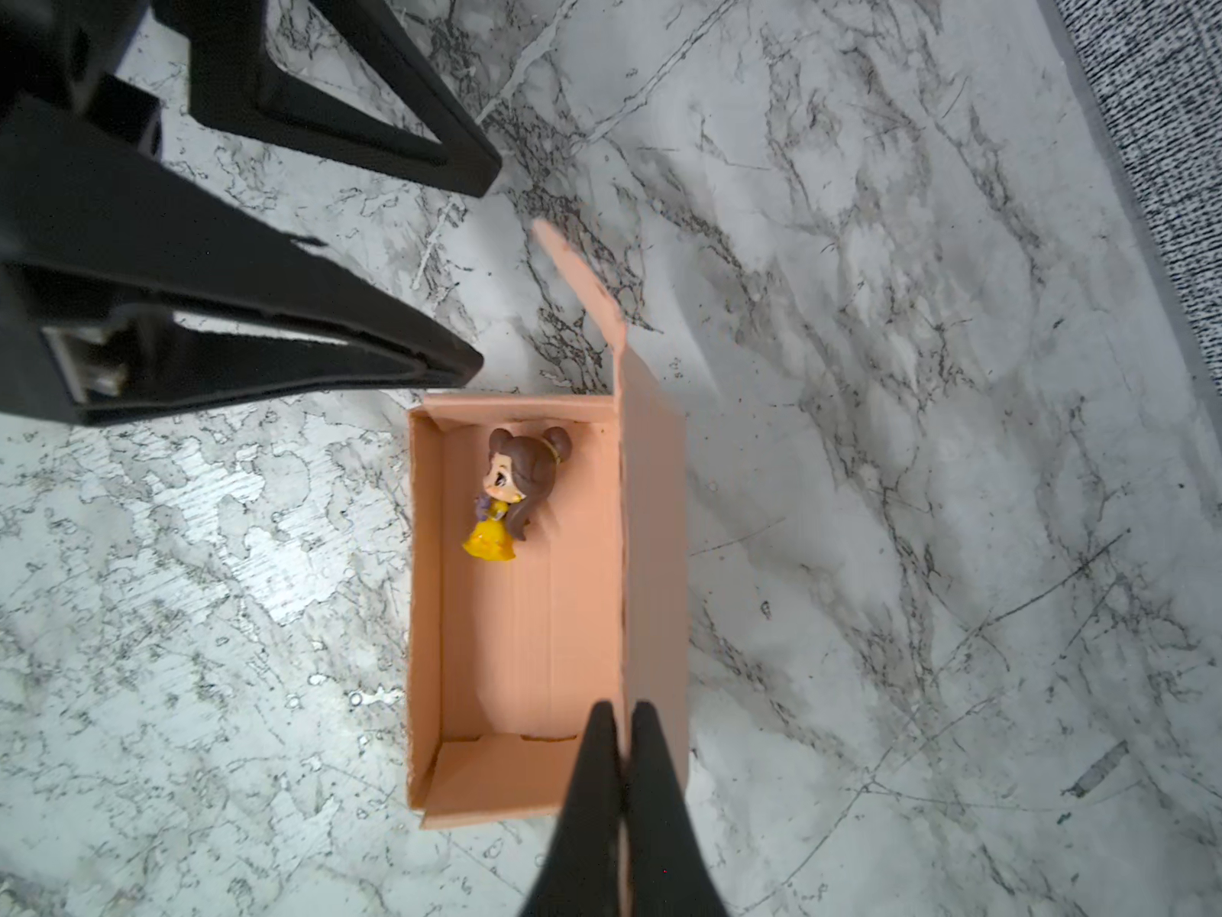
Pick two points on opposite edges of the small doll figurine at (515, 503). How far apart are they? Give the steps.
Actual size ~ 5.0 cm
Edges: (501, 560), (532, 436)
Apparent size = sqrt((532 - 501)**2 + (560 - 436)**2) = 128 px
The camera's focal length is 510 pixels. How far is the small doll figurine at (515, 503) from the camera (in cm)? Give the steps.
Depth = focal length * actual size / apparent size = 510 * 5.0 / 128 = 19.9 cm
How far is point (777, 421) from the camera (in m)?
0.264
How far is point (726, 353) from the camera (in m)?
0.263
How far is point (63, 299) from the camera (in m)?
0.074
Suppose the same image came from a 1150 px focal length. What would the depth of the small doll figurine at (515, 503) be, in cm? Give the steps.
Depth = focal length * actual size / apparent size = 1150 * 5.0 / 128 = 44.9 cm
